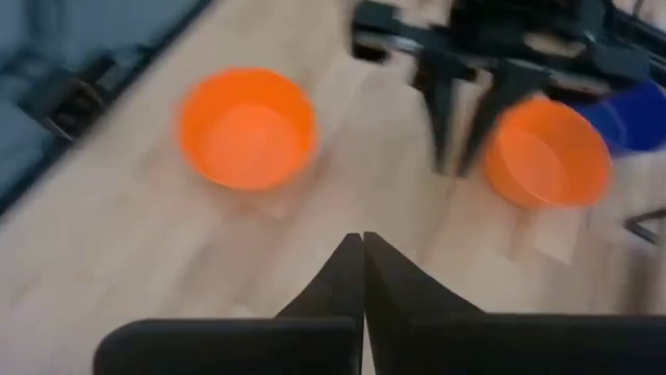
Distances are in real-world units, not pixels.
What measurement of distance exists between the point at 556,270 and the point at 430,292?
0.332 meters

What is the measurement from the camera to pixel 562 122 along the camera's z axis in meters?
0.350

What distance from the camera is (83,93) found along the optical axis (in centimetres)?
28.3

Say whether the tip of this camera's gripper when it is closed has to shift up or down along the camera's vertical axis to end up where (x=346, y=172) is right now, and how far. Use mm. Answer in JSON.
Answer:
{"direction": "up", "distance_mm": 37}

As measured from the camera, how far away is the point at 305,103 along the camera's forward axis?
31.6cm

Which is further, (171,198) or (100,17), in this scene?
(100,17)

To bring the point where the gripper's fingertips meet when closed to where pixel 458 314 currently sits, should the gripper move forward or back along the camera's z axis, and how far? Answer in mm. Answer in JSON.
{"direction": "back", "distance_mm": 51}

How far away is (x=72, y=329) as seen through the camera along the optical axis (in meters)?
0.253

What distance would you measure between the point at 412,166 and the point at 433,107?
0.137 meters

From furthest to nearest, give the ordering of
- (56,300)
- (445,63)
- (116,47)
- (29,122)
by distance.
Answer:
(116,47) > (29,122) > (56,300) > (445,63)

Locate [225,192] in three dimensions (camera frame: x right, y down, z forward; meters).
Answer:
(-0.095, 0.001, 0.307)

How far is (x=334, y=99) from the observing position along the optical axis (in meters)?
0.360

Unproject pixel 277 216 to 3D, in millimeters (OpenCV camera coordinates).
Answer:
(-48, 23, 307)

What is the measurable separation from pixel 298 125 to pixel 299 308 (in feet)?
0.937

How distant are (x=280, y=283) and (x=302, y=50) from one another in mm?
251

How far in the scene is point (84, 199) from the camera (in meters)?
0.287

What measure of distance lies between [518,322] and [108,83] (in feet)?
1.237

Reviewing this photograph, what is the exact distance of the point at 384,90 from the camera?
1.225ft

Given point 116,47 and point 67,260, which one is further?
point 116,47

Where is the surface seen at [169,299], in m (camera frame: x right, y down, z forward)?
(-0.129, 0.086, 0.270)

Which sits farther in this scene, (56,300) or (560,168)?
(560,168)

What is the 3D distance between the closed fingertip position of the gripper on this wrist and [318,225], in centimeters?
20.1

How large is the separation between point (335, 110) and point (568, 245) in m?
0.273

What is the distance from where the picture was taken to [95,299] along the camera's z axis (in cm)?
26.2

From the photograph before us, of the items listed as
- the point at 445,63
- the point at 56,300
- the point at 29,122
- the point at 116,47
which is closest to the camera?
the point at 445,63

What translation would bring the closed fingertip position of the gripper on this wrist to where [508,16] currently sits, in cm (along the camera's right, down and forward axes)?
(9.5, -12.2, 9.0)

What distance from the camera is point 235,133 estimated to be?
0.326 meters
